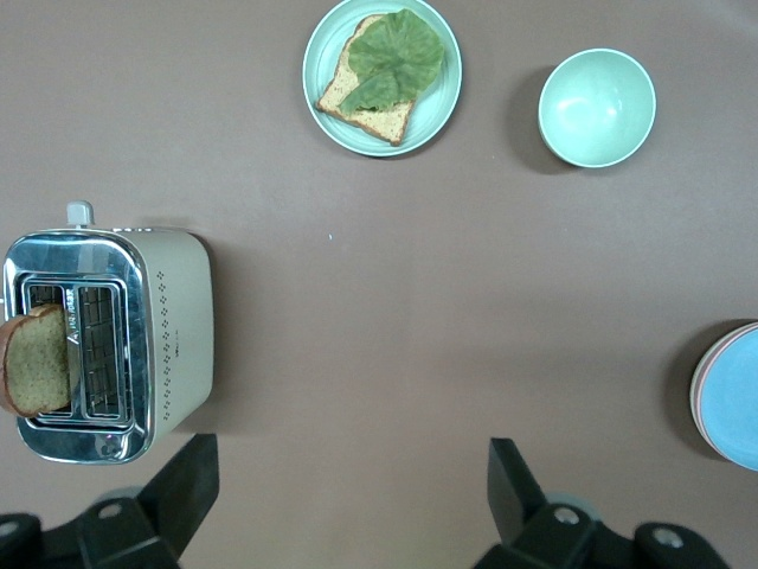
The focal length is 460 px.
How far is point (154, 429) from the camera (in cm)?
49.4
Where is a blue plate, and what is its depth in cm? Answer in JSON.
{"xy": [432, 109], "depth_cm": 58.1}
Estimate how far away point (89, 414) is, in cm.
48.7
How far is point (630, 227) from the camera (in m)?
0.598
